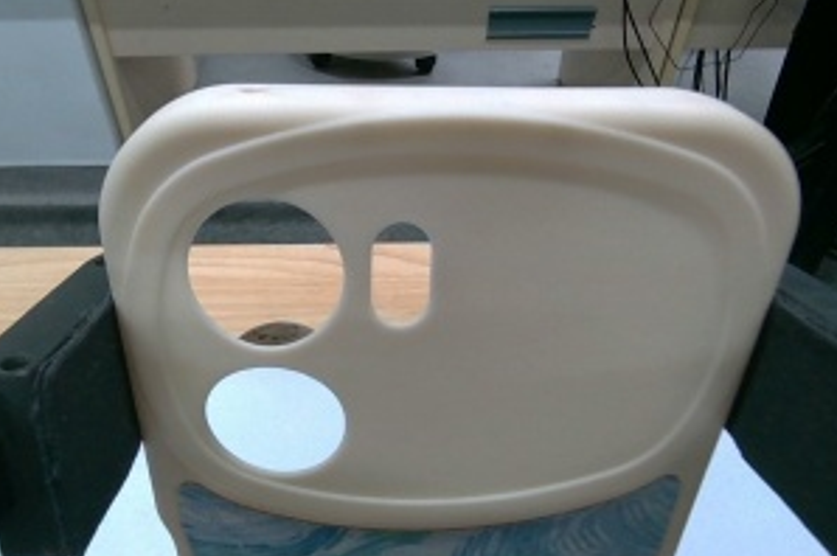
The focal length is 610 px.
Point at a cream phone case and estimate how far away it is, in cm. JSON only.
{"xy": [450, 318], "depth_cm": 7.6}
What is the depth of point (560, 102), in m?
0.07
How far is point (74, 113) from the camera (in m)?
1.33
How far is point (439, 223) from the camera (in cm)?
7.1
